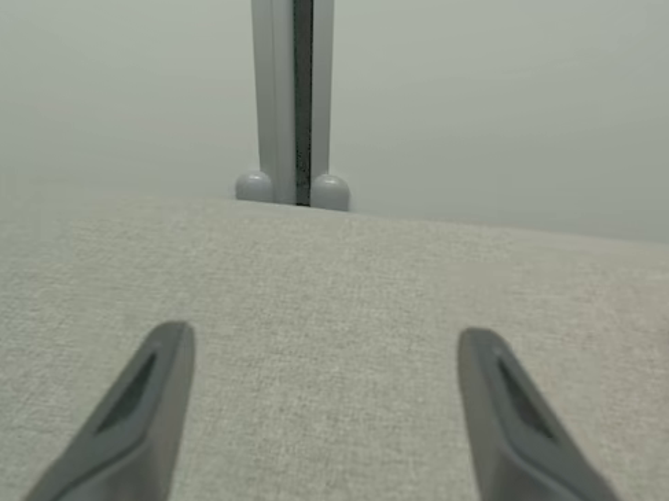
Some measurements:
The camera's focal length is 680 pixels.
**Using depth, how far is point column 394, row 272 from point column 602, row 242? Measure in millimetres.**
121mm

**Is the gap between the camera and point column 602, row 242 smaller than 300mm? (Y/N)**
N

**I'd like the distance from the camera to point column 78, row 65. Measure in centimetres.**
64.3cm or so.

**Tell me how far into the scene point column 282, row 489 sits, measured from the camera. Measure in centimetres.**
Close to 19.9cm.

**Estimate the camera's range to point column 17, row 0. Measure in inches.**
Its depth is about 24.4in.

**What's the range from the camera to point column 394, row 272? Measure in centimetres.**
Somewhere near 31.3cm.

